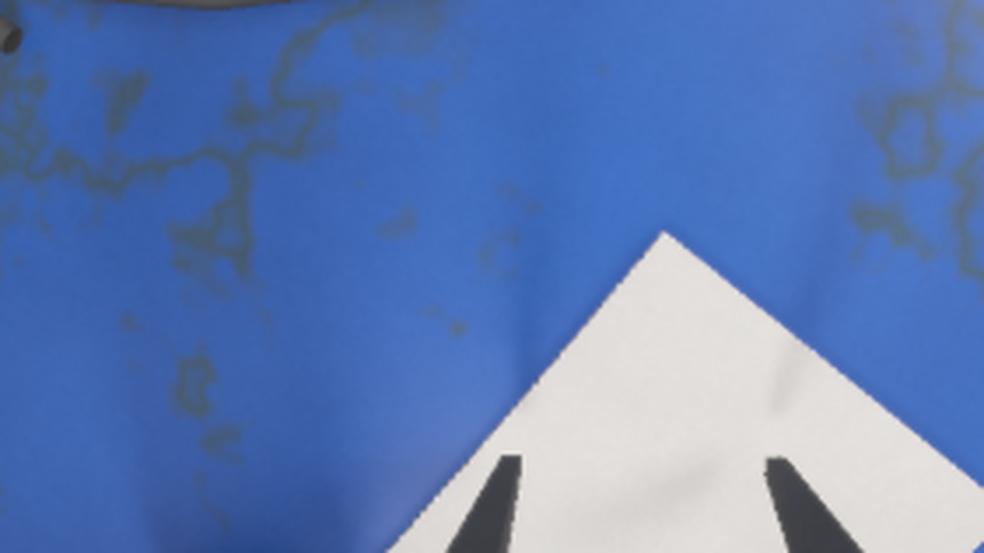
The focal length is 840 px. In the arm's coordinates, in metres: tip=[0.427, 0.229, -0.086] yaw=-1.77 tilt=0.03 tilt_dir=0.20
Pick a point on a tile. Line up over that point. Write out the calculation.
Tile: at (684, 519)
Spot straight below the gripper: (642, 445)
Offset right in the picture: about 0.010 m
Offset up in the picture: about -0.017 m
Picture right, in the arm's axes = (cos(yaw), sin(yaw)) = (cos(-1.77), sin(-1.77)) = (-0.198, -0.980)
Picture up, in the arm's axes = (-sin(yaw), cos(yaw)) = (0.980, -0.198)
Move = offset right * picture right + offset up * picture up = 0.010 * (-0.198, -0.980) + (-0.017) * (0.980, -0.198) = (-0.019, -0.006) m
Goal = tip + move = (0.427, 0.229) + (-0.019, -0.006) = (0.408, 0.223) m
Distance to move = sqrt((-0.019)^2 + (-0.006)^2) = 0.01992 m
Lined up to begin with (within 0.02 m)? 0.01992 < 0.02, so yes
